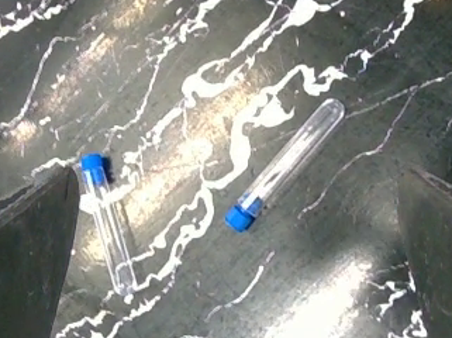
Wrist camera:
### Which border of the frame, right or left, lies nearest the blue-capped test tube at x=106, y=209?
left

### Is a rightward sweep from the image centre the one that risks meeting the blue-capped test tube?
no

